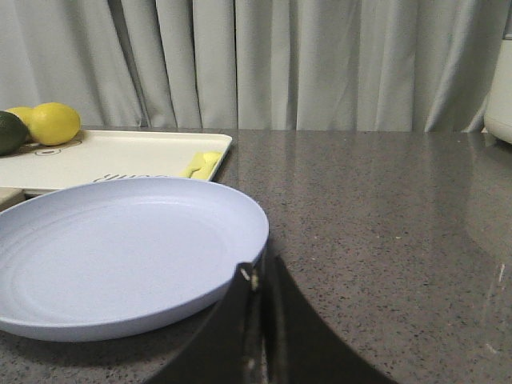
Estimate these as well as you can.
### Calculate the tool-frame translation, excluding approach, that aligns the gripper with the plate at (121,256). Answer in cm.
Left by 11.2 cm / down by 9.8 cm.

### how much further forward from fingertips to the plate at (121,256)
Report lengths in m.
Around 0.182 m.

